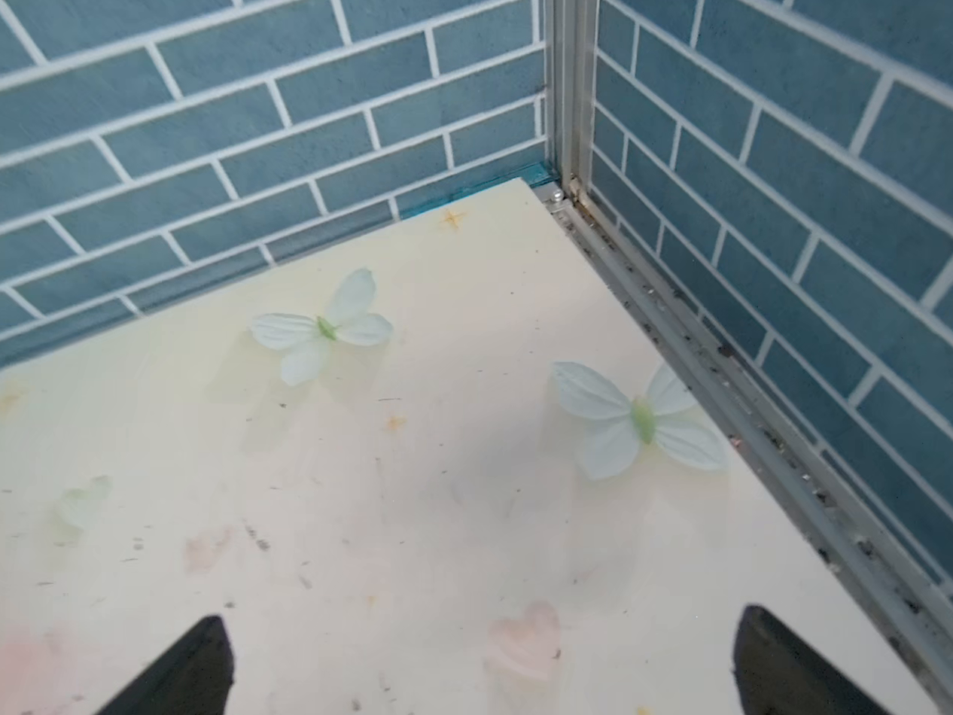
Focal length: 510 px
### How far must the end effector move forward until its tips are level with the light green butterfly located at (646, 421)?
About 0.205 m.

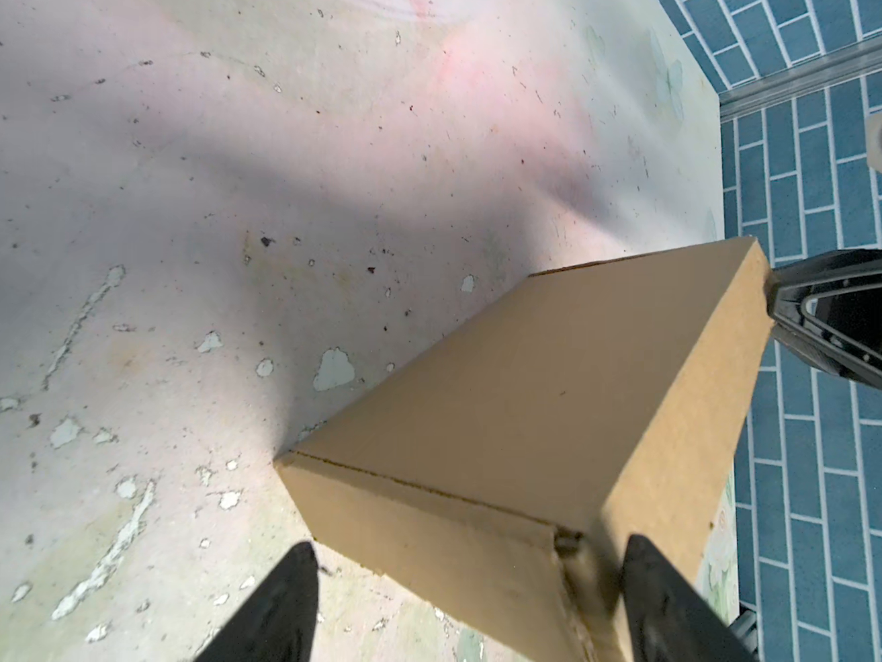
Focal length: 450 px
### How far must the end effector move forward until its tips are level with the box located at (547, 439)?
About 0.032 m.

